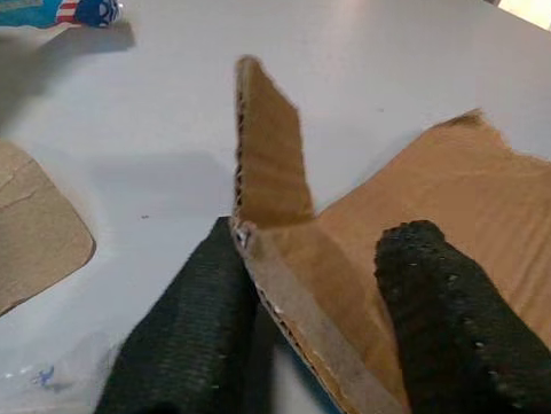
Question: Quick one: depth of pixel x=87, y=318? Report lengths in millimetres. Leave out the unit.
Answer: 106

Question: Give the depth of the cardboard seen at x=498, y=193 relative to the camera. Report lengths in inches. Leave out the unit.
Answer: 6.8

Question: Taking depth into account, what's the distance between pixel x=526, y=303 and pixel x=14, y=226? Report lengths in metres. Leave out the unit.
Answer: 0.141

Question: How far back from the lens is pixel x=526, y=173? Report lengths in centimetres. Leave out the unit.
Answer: 18.7

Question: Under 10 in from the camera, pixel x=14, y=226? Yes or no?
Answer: yes

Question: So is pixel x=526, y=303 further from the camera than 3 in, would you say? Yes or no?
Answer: yes

